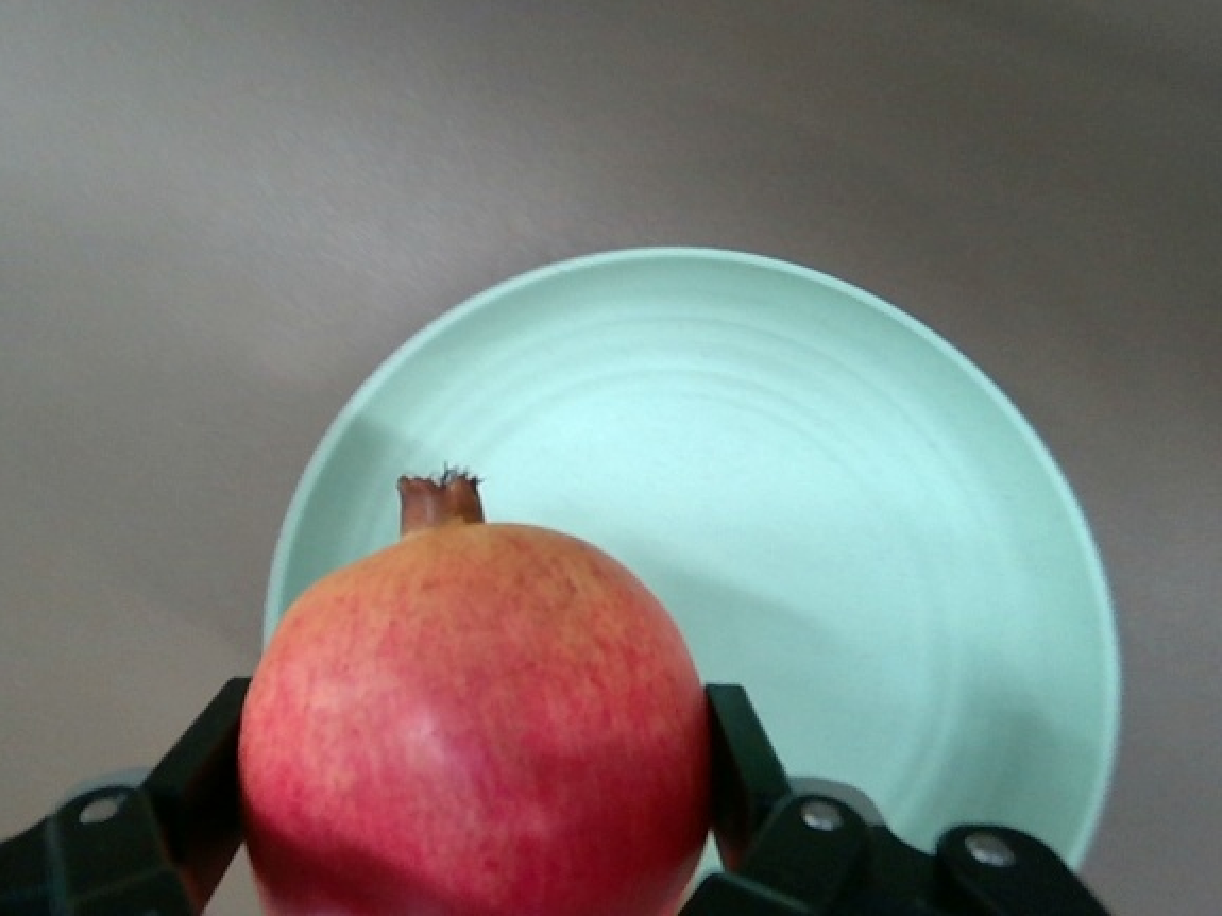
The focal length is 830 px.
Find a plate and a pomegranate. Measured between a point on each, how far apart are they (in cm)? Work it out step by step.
Plate: pixel (883, 492), depth ≈ 23.4 cm
Pomegranate: pixel (477, 713), depth ≈ 11.3 cm
Gap across the image ≈ 10.7 cm
Depth gap = 23.4 - 11.3 = 12.1 cm
Distance = √(gap across the image² + depth gap²) = √(10.7² + 12.1²) = 16.2 cm
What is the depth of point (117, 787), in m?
0.11
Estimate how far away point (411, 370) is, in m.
0.23
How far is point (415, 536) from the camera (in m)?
0.14
